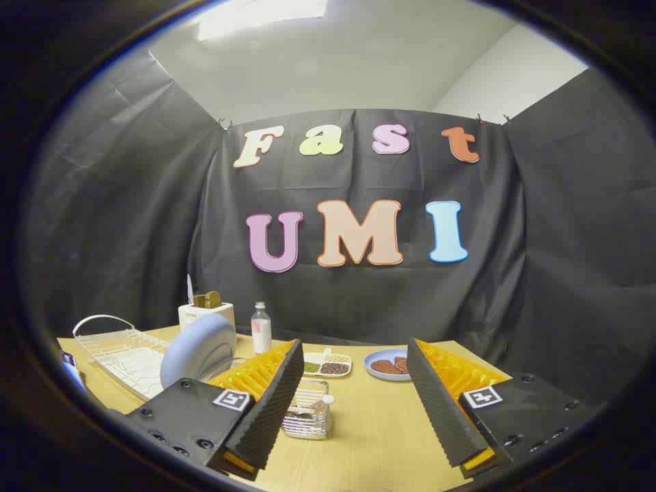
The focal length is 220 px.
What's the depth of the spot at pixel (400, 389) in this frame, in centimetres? Roughly 37.8 centimetres.
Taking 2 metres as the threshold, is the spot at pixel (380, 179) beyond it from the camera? No.
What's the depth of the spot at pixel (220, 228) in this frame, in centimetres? Roughly 112.8 centimetres.
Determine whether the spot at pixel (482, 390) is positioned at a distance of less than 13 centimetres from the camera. Yes.
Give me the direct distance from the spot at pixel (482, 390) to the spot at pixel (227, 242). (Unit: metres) Roughly 1.215 metres.
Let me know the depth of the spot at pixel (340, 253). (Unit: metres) Roughly 0.990 metres.
